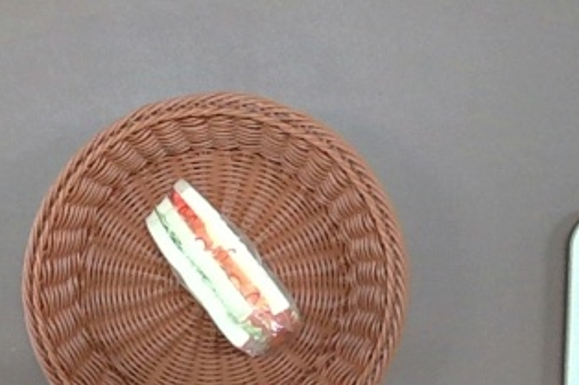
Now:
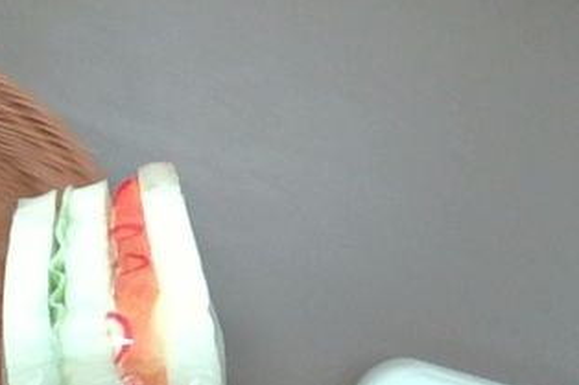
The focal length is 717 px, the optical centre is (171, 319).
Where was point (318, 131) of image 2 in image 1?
[483, 56]
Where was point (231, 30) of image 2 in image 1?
[395, 0]
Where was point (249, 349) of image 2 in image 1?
[475, 239]
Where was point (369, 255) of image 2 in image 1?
[549, 138]
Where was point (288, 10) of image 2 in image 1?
out of view
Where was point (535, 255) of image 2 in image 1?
out of view
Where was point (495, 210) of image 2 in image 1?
out of view
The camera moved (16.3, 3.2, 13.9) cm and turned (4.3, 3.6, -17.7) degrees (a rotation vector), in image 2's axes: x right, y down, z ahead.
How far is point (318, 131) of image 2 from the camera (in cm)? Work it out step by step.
Match in image 1: (483, 56)
Lens distortion: small
Without the rotation = (483, 56) rotated by (-4.3, -3.6, 17.7) degrees = (480, 216)
Shift in x = 480 - 318 = 162 px
Pixels from centre = 480 - 171 = 309 px
Depth = (focal length × move right - pixels from centre × move ahead) / shift = (717 × 16.3 - 309 × 13.9) / 162 = (11687.1 - 4295.1) / 162 = 7392 / 162 = 45.6 cm
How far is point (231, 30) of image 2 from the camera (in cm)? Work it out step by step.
Match in image 1: (395, 0)
Lens distortion: small
Without the rotation = (395, 0) rotated by (-4.3, -3.6, 17.7) degrees = (416, 139)
Shift in x = 416 - 231 = 185 px
Pixels from centre = 416 - 171 = 245 px
Depth = (focal length × move right - pixels from centre × move ahead) / shift = (717 × 16.3 - 245 × 13.9) / 185 = (11687.1 - 3405.5) / 185 = 8281.6 / 185 = 44.8 cm
